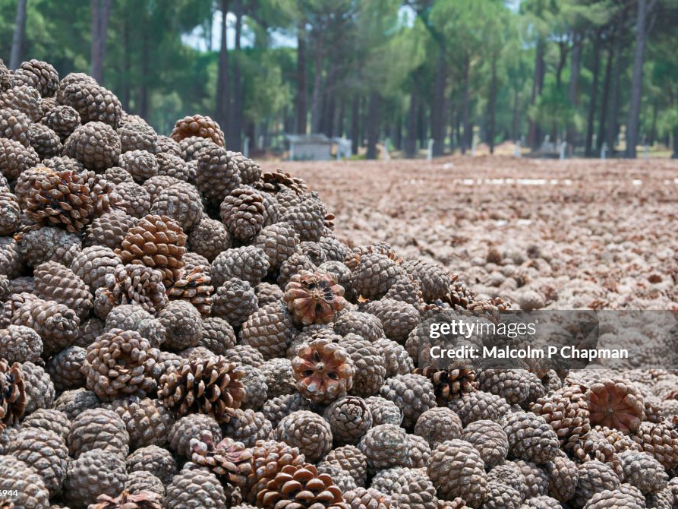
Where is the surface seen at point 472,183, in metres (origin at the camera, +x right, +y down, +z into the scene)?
(2.61, -1.38, 14.69)

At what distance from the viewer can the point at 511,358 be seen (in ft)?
9.21

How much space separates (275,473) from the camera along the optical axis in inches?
79.2

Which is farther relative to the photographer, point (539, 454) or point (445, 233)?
point (445, 233)

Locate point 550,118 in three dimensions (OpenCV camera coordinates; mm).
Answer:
(12379, -7963, 44007)

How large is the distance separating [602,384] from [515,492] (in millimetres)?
763

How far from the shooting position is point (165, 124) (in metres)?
62.2

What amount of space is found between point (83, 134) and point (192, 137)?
22.5 inches

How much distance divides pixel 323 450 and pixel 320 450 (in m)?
0.02

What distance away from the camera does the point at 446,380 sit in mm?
2612

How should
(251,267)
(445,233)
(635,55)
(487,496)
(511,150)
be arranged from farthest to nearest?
(511,150) → (635,55) → (445,233) → (251,267) → (487,496)

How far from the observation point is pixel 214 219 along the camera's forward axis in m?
3.03

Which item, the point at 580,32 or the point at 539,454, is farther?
the point at 580,32

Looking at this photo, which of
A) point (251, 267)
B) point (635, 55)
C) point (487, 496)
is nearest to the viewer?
point (487, 496)

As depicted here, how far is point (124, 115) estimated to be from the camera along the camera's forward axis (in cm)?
334

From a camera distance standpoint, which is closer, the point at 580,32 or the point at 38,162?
the point at 38,162

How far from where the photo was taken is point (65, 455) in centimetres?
193

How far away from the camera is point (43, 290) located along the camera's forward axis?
2368 mm

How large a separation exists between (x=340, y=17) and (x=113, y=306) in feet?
113

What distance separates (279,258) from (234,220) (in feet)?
0.77

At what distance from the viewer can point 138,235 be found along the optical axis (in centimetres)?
259

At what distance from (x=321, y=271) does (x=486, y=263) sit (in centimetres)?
358

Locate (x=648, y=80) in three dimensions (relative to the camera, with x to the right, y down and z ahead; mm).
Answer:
(18557, -10418, 45197)
